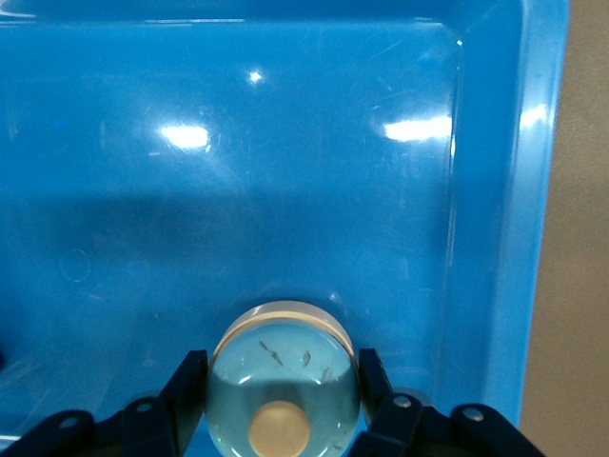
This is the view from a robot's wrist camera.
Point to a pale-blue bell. (284, 376)
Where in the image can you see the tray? (285, 170)
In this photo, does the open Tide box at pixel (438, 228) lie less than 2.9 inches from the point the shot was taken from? Not in the image.
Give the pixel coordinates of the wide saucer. No wide saucer visible.
